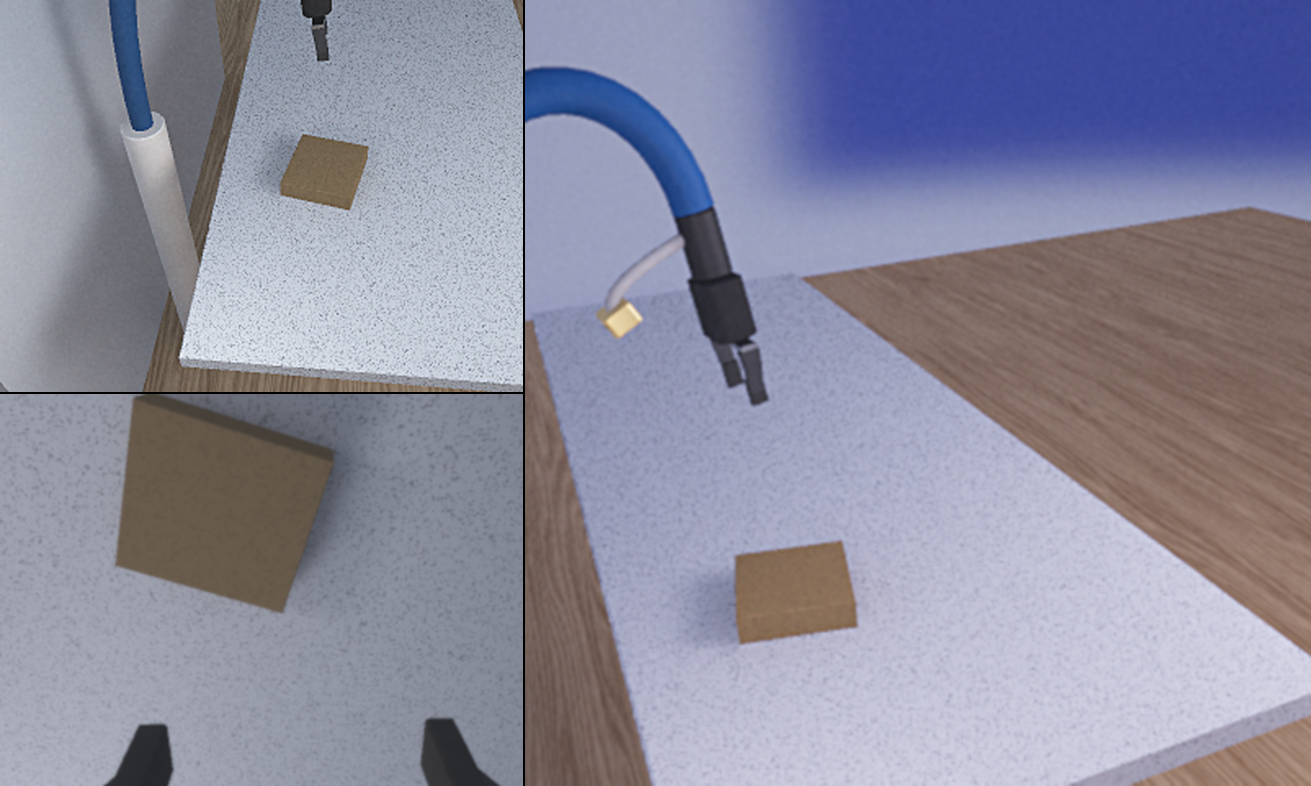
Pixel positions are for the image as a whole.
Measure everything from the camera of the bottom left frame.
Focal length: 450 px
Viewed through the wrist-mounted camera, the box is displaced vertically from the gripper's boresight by 34mm up.
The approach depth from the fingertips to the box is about 196mm.
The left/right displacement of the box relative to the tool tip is 52mm left.
